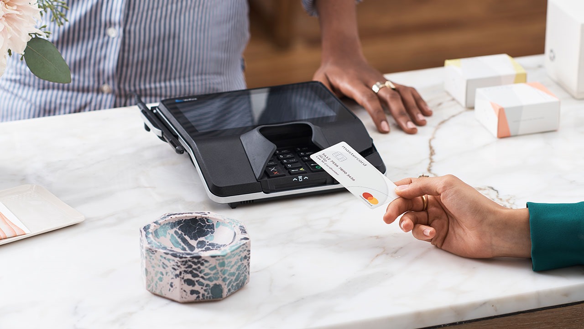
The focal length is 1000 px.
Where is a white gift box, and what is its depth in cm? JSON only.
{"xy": [517, 108], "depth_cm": 133.0}
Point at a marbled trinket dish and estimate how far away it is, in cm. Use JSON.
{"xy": [195, 256], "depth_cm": 97.3}
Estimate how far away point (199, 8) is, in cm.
162.8
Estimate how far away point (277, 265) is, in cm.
105.6
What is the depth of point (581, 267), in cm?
104.2
